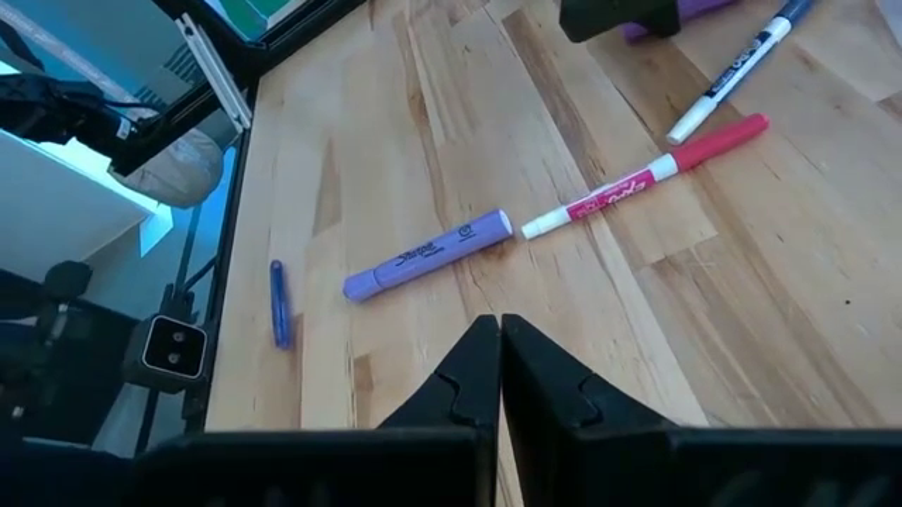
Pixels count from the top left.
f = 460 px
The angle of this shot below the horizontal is 47 degrees.
